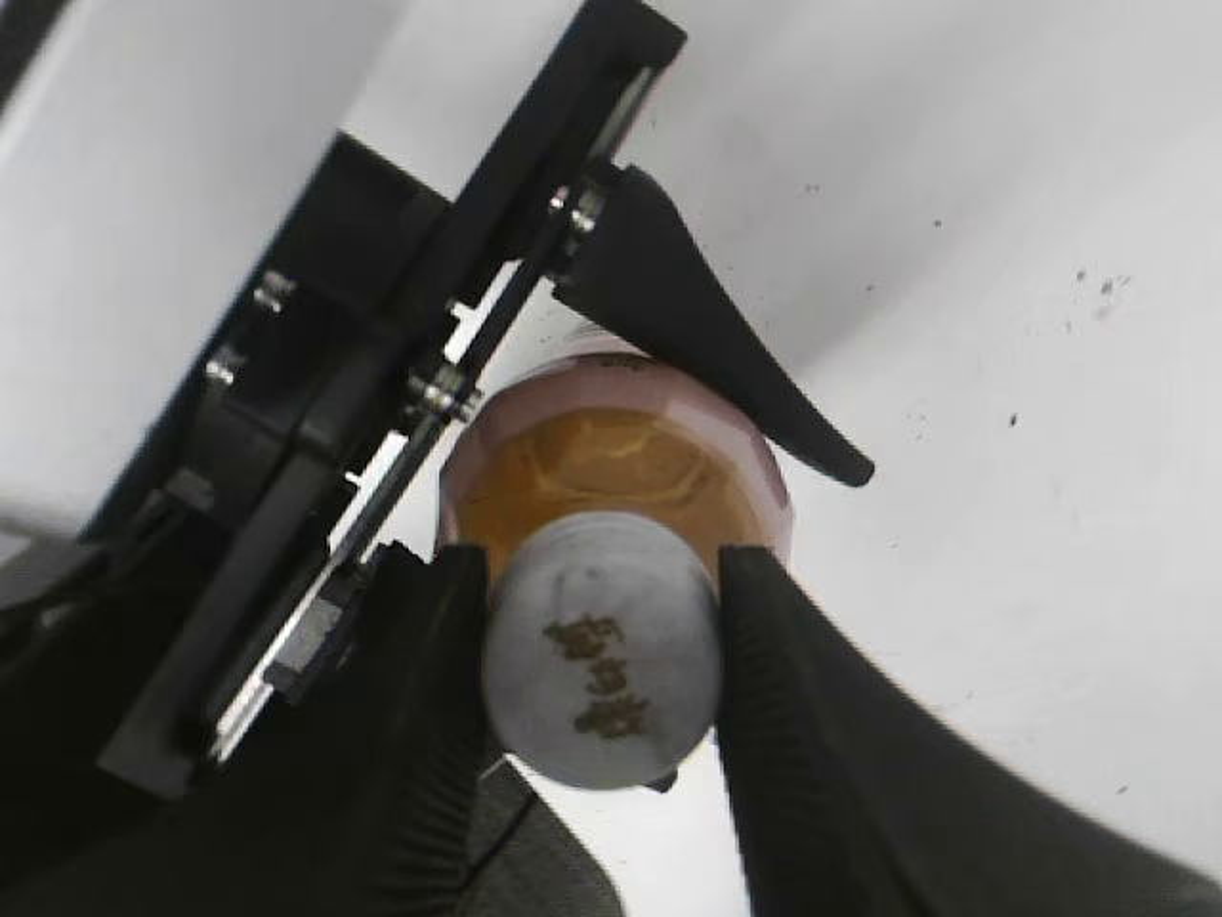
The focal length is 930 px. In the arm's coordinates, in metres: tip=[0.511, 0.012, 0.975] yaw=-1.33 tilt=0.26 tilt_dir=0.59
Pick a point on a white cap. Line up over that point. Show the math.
White cap: pixel (606, 669)
Where the gripper would land: (606, 620)
Error right in the image: about 0.001 m
Error up in the image: about 0.002 m
Image right, in the arm's axes = (cos(yaw), sin(yaw)) = (cos(-1.33), sin(-1.33)) = (0.238, -0.971)
Image up, in the arm's axes = (-sin(yaw), cos(yaw)) = (0.971, 0.238)
Move = error right * image right + error up * image up = 0.001 * (0.238, -0.971) + 0.002 * (0.971, 0.238) = (0.002, 0.000) m
Goal = tip + move = (0.511, 0.012) + (0.002, 0.000) = (0.513, 0.012) m
Distance to move = sqrt(0.002^2 + 0.000^2) = 0.002 m
Lined up already (within 0.02 m)? 0.002 < 0.02, so yes
